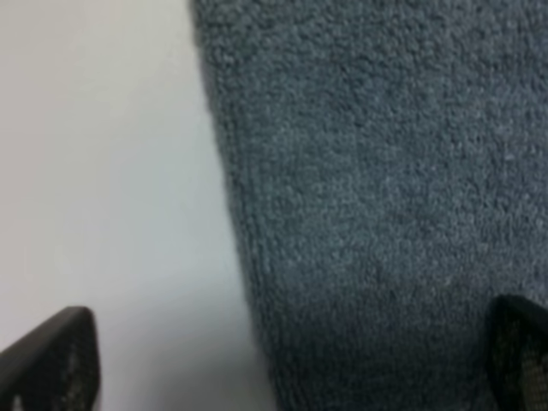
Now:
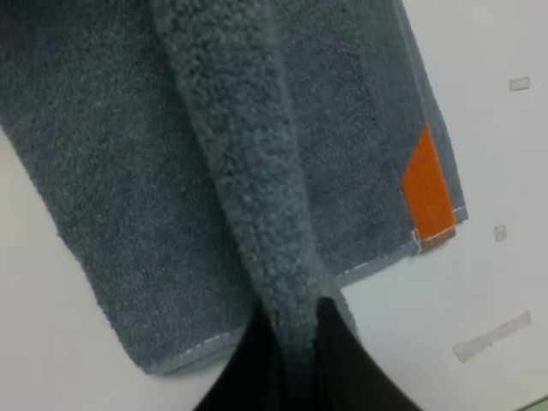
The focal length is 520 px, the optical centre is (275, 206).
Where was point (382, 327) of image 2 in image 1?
out of view
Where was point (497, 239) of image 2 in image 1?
out of view
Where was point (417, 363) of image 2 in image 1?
out of view
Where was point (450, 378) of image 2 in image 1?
out of view
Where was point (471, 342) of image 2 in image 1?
out of view
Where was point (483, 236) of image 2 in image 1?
out of view
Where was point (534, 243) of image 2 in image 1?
out of view
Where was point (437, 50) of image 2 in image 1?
out of view
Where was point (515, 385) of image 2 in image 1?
out of view
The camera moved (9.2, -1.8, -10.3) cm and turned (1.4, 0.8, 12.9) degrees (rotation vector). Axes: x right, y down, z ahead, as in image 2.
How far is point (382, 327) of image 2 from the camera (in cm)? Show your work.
Match in image 1: out of view, so can't triangulate
Depth by eye ≈ 24.6 cm
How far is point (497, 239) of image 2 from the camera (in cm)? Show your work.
Match in image 1: out of view, so can't triangulate
Depth by eye ≈ 24.4 cm
